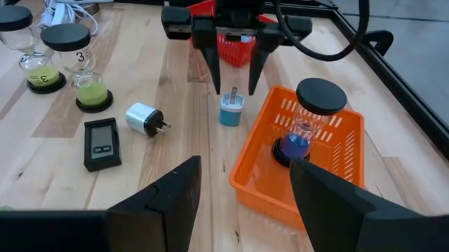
**With the camera turning rightward, would whatever is at the centre of the current view leave the shot later or earlier than the adapter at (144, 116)?**
later

**Poking the adapter so it drifts away from the blue-sand hourglass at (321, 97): right or left side, as the camera sees it?**
right

